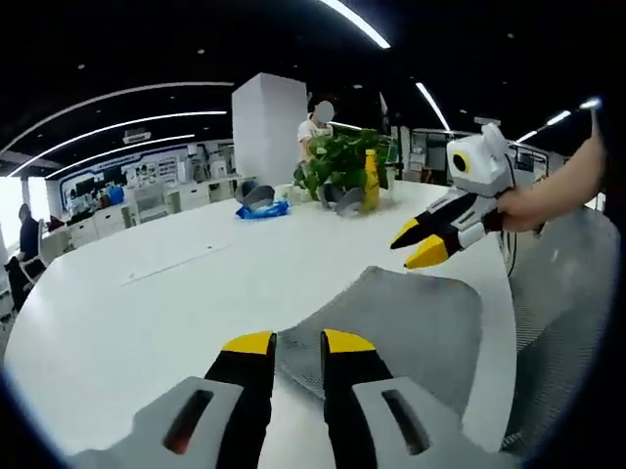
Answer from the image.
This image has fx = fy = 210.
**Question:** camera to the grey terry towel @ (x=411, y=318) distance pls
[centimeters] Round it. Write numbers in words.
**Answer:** twenty centimetres

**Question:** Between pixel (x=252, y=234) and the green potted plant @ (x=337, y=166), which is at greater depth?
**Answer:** the green potted plant @ (x=337, y=166)

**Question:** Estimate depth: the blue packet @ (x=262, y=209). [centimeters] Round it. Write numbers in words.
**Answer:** sixty-six centimetres

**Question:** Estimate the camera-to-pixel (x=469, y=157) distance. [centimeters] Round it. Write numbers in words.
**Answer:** sixteen centimetres

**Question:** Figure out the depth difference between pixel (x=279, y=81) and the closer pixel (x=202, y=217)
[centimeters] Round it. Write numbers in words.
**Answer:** two hundred seventeen centimetres

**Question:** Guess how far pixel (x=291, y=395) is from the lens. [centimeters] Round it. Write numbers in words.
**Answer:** fourteen centimetres

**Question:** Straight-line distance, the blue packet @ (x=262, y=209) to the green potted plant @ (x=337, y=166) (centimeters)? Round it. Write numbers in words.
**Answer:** thirty centimetres

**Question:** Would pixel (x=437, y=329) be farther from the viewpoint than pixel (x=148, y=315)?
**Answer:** no

